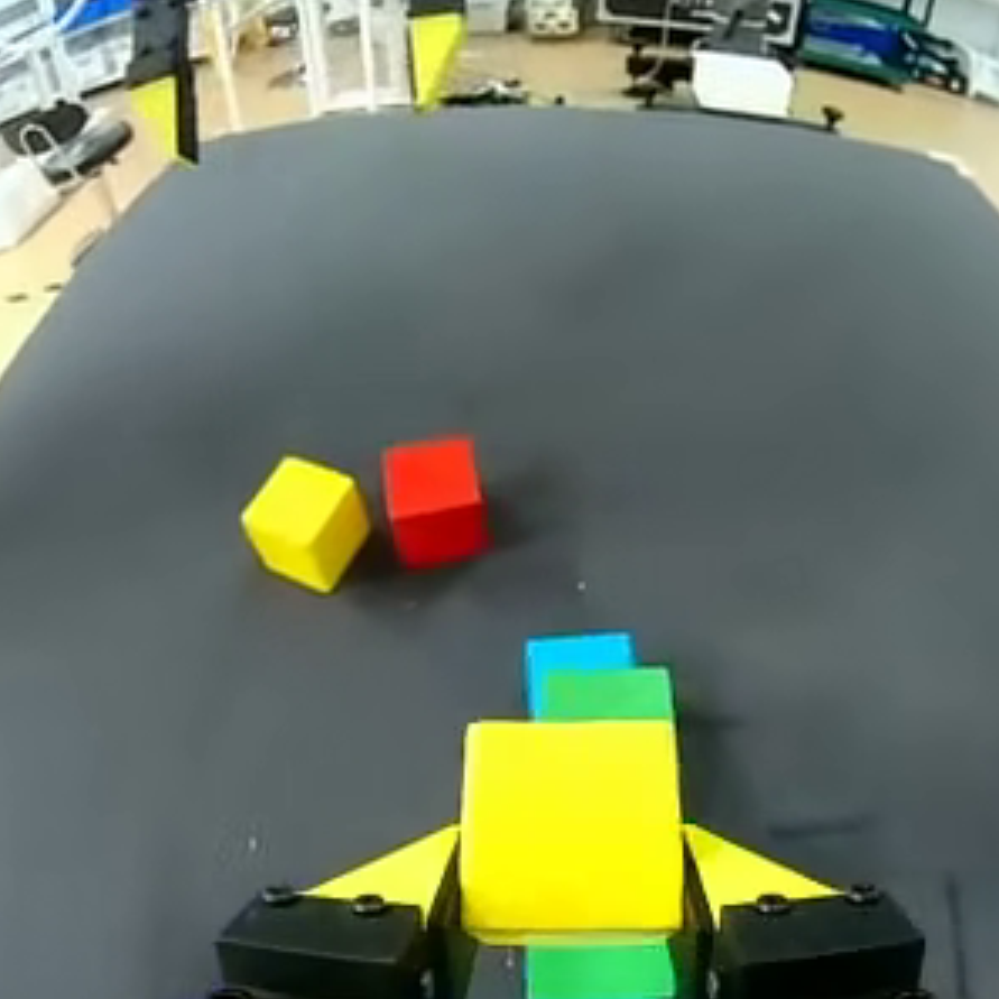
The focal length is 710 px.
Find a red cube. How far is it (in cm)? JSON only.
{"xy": [428, 482], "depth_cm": 23.0}
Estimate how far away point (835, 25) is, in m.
2.707
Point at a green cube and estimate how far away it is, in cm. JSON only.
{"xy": [580, 694], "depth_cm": 16.1}
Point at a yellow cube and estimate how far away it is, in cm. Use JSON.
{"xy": [301, 519], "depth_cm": 21.8}
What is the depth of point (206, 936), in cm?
17.2
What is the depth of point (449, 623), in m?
0.235
